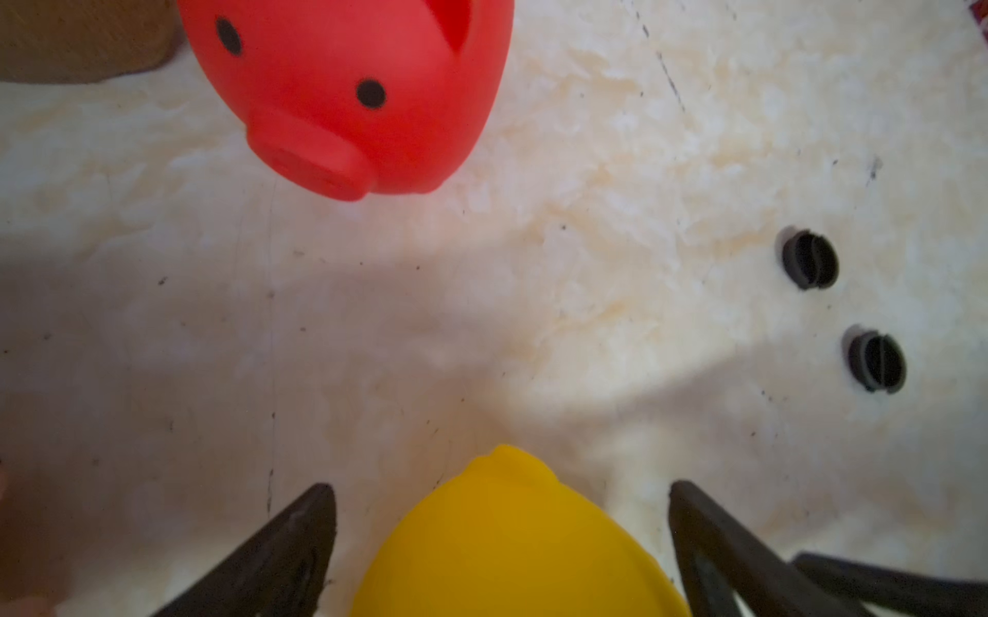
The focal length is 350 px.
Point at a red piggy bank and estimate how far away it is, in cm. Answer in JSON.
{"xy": [343, 85], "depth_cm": 9.4}
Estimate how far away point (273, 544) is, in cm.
7.1
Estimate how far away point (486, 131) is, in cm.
19.1
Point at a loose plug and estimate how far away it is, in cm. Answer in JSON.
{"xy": [810, 260], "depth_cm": 21.1}
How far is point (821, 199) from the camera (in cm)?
23.2
